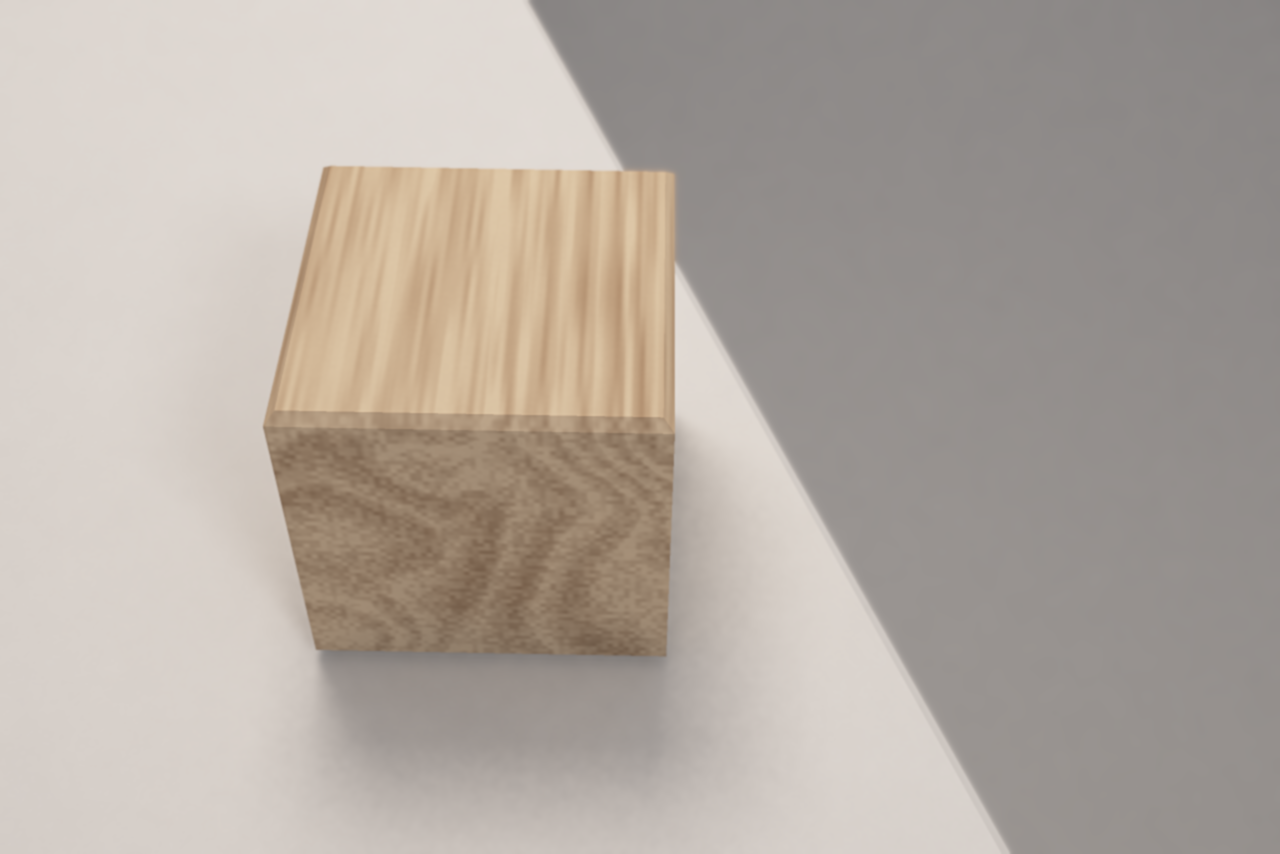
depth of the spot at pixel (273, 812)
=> 0.210 meters.
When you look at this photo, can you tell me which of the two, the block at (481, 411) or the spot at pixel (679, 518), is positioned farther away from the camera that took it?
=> The spot at pixel (679, 518).
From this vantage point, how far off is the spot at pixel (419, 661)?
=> 0.226 meters.
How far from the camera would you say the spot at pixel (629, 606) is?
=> 0.217 meters.
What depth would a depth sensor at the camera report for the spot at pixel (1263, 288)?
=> 1.663 meters.
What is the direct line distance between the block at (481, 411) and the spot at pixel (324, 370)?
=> 0.020 meters.
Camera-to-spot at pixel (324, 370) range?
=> 0.196 meters.
